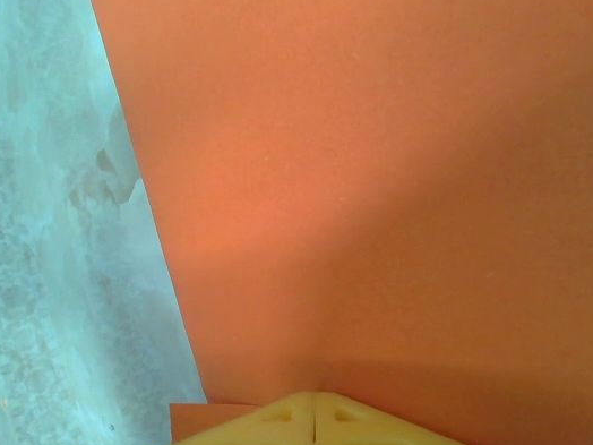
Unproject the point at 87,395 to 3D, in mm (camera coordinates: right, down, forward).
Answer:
(-99, 82, 209)

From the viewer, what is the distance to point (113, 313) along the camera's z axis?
0.549 ft

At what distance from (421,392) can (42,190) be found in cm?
19.4

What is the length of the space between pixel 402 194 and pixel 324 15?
0.033 meters

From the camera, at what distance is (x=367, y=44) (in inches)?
2.77

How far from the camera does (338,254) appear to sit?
8.1 centimetres

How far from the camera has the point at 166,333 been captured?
0.138m

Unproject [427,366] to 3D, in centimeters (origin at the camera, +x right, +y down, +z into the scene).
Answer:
(2.2, 2.4, 7.2)

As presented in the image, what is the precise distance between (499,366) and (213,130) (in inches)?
2.91

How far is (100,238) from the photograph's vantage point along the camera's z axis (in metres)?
0.165

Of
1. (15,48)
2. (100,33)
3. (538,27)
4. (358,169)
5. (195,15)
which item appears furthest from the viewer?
(15,48)

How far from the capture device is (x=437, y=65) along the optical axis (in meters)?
0.063

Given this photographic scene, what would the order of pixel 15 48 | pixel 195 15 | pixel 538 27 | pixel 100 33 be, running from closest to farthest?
pixel 538 27 < pixel 195 15 < pixel 100 33 < pixel 15 48

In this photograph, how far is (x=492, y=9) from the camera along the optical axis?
57 mm

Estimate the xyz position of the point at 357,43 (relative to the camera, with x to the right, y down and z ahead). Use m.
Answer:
(0.010, -0.028, 0.072)

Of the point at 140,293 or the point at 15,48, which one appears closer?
the point at 140,293

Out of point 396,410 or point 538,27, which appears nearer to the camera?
point 538,27

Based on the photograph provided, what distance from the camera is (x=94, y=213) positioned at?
164mm

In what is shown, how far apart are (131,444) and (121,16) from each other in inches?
6.16

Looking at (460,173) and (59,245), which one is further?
(59,245)

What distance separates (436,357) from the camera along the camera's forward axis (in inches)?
2.76

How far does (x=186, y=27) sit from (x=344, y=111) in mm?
49

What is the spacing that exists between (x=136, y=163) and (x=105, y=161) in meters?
0.022
